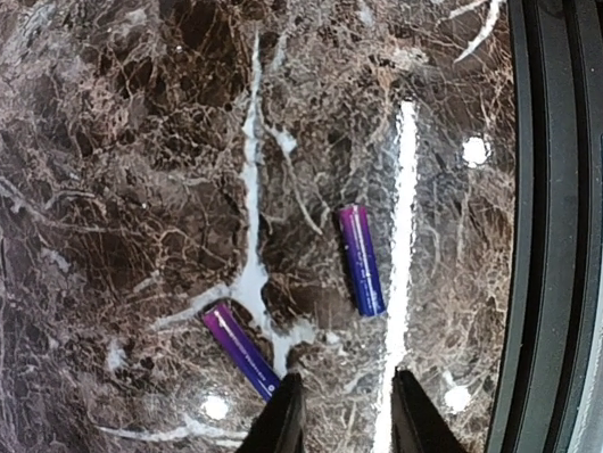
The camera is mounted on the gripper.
width (the battery at (353, 216)):
1.0 cm
the battery at (353, 216) overall length:
4.2 cm
depth at the battery at (353, 216):
14.2 cm
